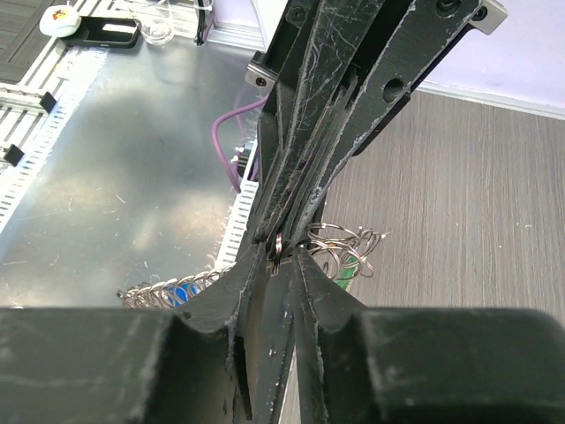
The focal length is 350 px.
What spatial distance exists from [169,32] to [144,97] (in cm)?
16.6

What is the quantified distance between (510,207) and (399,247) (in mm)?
212

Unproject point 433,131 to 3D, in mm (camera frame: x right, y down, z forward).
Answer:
(276, -148, 632)

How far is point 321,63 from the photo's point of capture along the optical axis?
0.128 meters

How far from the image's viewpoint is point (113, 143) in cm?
59.7

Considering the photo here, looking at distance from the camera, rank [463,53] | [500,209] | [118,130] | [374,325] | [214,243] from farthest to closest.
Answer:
[463,53]
[118,130]
[500,209]
[214,243]
[374,325]

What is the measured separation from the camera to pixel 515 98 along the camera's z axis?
26.68 inches

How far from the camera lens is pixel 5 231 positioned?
527mm

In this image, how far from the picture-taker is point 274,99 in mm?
174

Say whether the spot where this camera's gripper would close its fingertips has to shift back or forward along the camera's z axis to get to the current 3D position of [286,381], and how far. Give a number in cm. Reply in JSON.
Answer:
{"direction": "forward", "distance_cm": 30.8}

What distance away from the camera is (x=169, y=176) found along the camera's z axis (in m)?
0.574

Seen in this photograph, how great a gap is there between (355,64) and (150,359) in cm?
13.0

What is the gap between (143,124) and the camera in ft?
2.020

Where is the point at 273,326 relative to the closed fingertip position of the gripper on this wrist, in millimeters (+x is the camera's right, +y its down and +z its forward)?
(-12, 143, 335)

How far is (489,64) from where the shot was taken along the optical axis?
67.0 cm

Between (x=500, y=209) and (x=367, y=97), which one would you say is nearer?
(x=367, y=97)

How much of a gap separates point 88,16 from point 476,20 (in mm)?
821

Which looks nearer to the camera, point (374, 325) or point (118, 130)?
point (374, 325)

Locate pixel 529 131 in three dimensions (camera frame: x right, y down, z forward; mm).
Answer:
(459, -151, 640)

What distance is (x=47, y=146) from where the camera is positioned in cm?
59.1

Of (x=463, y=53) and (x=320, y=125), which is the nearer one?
(x=320, y=125)

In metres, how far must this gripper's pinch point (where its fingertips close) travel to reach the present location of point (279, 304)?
0.366

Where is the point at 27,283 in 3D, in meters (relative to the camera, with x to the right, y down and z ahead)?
(-0.371, 0.105, 0.496)

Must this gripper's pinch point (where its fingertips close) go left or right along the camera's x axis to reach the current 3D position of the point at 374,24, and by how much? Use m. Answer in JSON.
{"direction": "right", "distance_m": 0.036}

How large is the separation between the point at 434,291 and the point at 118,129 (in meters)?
0.589

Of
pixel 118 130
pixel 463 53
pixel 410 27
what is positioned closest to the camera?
pixel 410 27

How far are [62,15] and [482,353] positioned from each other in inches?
34.26
